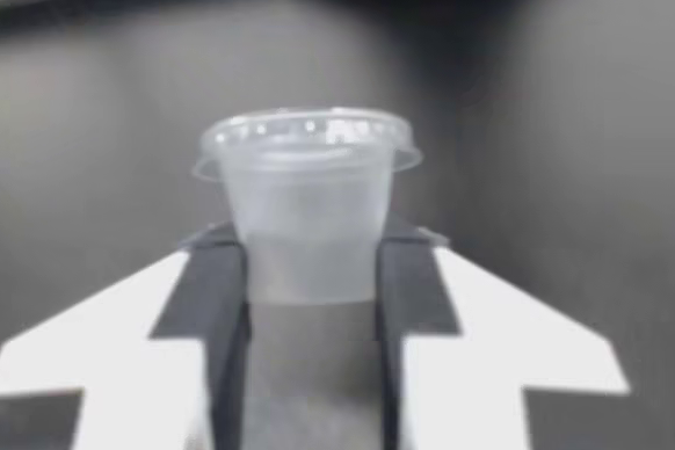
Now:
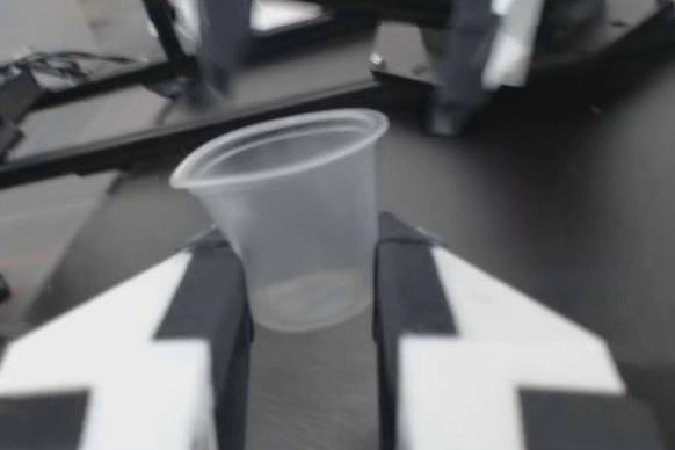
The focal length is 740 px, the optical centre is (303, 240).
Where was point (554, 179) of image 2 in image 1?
[476, 51]
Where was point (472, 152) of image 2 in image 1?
[387, 20]
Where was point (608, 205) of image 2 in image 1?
[532, 80]
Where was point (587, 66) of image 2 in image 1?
out of view
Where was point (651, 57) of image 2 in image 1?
out of view
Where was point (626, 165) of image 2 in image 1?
[553, 39]
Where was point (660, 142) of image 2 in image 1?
[589, 17]
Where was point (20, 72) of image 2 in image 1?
out of view
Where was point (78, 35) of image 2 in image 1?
out of view
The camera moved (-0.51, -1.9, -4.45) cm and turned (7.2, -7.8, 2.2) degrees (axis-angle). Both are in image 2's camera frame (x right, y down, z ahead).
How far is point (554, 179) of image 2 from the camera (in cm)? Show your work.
In image 1: (476, 51)
Lens distortion: small
With the camera's turn undone = (476, 51) rotated by (-7.2, 7.8, -2.2) degrees = (575, 133)
Parallax in y = 133 - 179 = -46 px
Pixels from centre = 133 - 240 = -107 px
Depth = (focal length * move down - pixels from centre * move ahead) / parallax = (740 * (-1.9) - (-107) * (-4.45)) / (-46) = (-1406 - 476.15) / (-46) = -1882.15 / (-46) = 40.9 cm
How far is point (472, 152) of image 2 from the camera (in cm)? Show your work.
In image 1: (387, 20)
Lens distortion: small
With the camera's turn undone = (387, 20) rotated by (-7.2, 7.8, -2.2) degrees = (481, 109)
Parallax in y = 109 - 152 = -43 px
Pixels from centre = 109 - 240 = -131 px
Depth = (focal length * move down - pixels from centre * move ahead) / parallax = (740 * (-1.9) - (-131) * (-4.45)) / (-43) = (-1406 - 582.95) / (-43) = -1988.95 / (-43) = 46.3 cm
